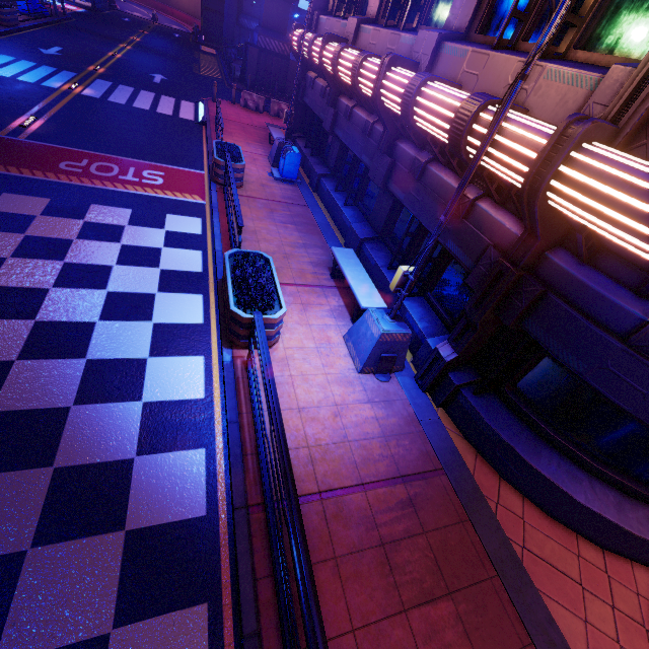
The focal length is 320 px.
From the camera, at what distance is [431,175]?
273 inches

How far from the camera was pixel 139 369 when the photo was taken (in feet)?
18.1

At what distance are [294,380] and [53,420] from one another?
3589 millimetres

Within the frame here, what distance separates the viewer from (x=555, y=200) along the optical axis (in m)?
3.97

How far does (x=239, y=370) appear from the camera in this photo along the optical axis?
19.2ft

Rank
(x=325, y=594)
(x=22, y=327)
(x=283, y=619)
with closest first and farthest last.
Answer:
(x=283, y=619) < (x=325, y=594) < (x=22, y=327)

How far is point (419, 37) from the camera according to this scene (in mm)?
7199

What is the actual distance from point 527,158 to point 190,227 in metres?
8.22

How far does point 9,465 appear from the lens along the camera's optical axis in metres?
4.06

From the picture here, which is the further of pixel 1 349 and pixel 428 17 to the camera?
pixel 428 17

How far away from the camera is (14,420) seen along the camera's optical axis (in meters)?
4.45

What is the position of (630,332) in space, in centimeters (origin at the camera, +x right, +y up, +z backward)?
(383, -10, -407)

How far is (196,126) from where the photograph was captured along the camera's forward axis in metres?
16.2

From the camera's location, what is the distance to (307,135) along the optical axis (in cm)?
1510

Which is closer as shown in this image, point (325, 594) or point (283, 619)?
point (283, 619)

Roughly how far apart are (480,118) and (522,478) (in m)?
5.75

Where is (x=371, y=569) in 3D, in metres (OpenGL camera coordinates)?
(0.60, -3.13, -4.15)

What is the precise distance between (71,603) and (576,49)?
9681 millimetres

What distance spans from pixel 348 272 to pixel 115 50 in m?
30.1

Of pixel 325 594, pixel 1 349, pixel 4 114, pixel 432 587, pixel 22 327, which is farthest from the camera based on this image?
pixel 4 114

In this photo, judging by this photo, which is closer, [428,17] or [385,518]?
[385,518]

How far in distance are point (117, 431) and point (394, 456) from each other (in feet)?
14.1

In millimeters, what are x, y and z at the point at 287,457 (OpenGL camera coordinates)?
(-409, -1474, -3588)
